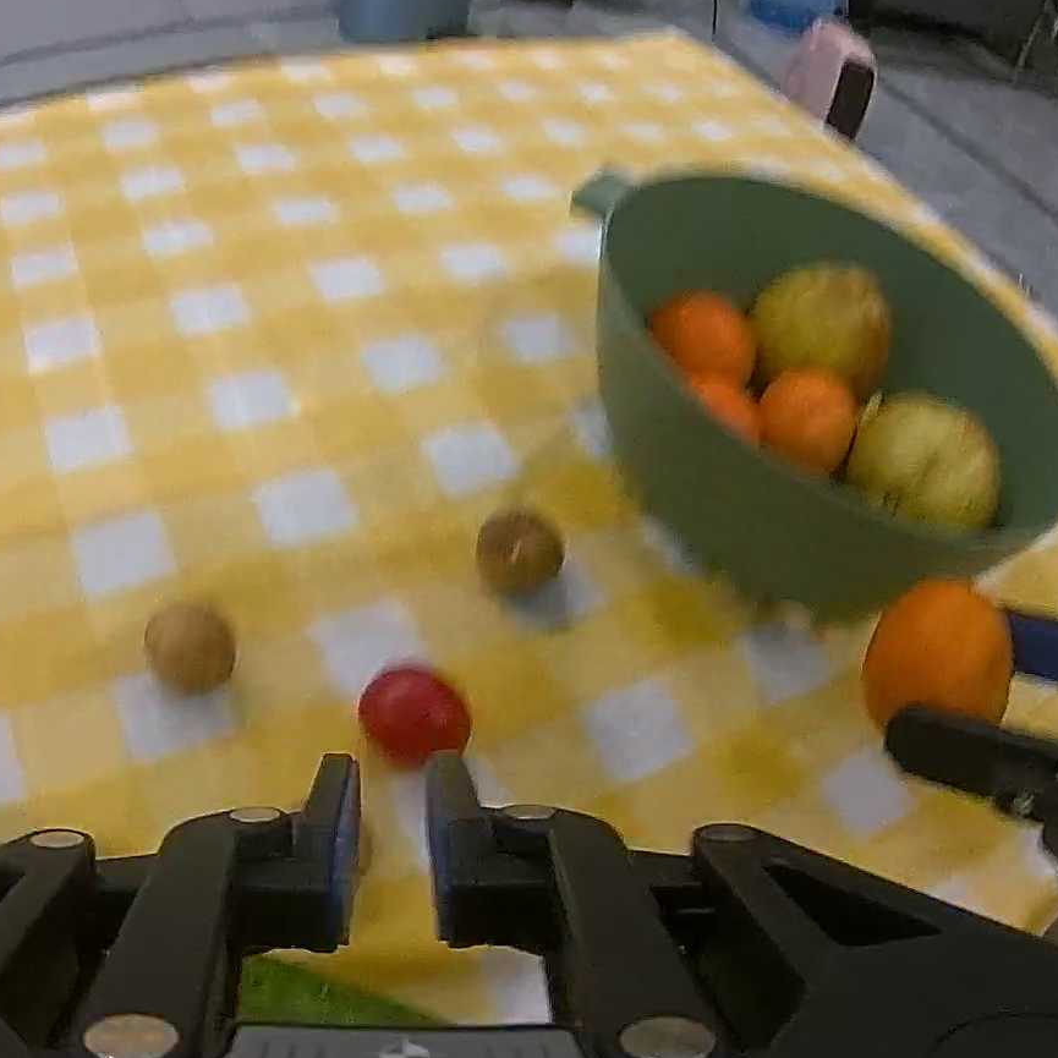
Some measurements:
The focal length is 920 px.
Q1. As the camera sees it, on which side, left or right, is the small round brown fruit at (191, 643) free to be touched without a sideways swipe also catching the orange at (938, 648)?
A1. Left

Q2. If the arm must stay on the far side of the small round brown fruit at (191, 643) from the orange at (938, 648), which side of the small round brown fruit at (191, 643) should it be on, right or left?
A2. Left

